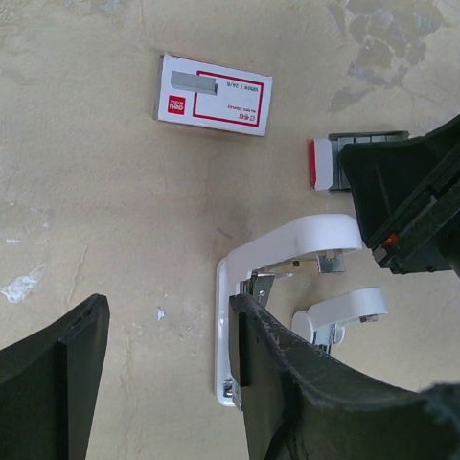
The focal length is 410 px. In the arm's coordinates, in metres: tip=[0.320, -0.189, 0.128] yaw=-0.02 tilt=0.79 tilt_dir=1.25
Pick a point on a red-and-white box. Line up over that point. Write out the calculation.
Red-and-white box: at (215, 96)
Where the gripper would land: (128, 258)
Offset right in the picture ≈ 0.048 m
Offset up in the picture ≈ 0.098 m
Picture right, in the arm's axes = (cos(yaw), sin(yaw)) = (cos(-0.02), sin(-0.02)) = (1.000, -0.020)
Picture up, in the arm's axes = (-sin(yaw), cos(yaw)) = (0.020, 1.000)
Move = offset right × picture right + offset up × picture up = 0.048 × (1.000, -0.020) + 0.098 × (0.020, 1.000) = (0.050, 0.097) m
Target = tip + move = (0.320, -0.189) + (0.050, 0.097) = (0.370, -0.092) m
Length of the move = √(0.050² + 0.097²) = 0.109 m
Lined up before moving (within 0.02 m)? 0.109 ≥ 0.02, so no
